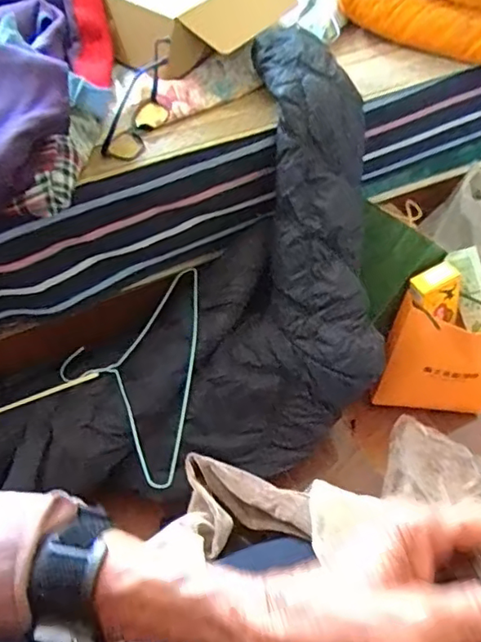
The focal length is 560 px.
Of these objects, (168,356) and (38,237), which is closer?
(38,237)

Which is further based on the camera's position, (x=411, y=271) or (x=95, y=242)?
(x=411, y=271)

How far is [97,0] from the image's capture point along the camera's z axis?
0.810m

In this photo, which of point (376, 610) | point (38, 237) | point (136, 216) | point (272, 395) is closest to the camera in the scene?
point (376, 610)

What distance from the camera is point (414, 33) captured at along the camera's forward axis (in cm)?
95.8

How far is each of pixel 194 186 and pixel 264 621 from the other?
2.185ft

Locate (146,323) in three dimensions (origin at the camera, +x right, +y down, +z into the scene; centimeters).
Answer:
(-15.5, 0.5, 91.3)

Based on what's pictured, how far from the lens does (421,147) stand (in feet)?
3.351

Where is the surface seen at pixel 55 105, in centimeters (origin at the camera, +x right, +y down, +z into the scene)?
(-22.1, -25.5, 66.2)

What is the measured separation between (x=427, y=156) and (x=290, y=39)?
353 mm

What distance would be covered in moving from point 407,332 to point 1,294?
63.2 centimetres

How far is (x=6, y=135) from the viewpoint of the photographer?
0.596 metres

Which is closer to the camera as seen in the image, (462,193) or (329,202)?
(329,202)

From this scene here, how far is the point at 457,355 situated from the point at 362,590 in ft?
2.525

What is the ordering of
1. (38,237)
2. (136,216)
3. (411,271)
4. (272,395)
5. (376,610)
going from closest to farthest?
1. (376,610)
2. (38,237)
3. (136,216)
4. (272,395)
5. (411,271)

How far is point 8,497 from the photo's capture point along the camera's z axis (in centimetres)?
30.3

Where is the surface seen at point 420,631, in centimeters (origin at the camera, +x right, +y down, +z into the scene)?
(6.9, 11.9, 21.7)

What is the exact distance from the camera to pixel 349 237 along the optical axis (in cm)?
88.6

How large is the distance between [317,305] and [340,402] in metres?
0.161

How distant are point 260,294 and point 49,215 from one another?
0.343 meters

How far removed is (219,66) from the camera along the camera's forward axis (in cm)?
86.4

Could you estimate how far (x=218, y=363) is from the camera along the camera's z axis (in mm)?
872

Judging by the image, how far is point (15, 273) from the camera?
0.742 metres
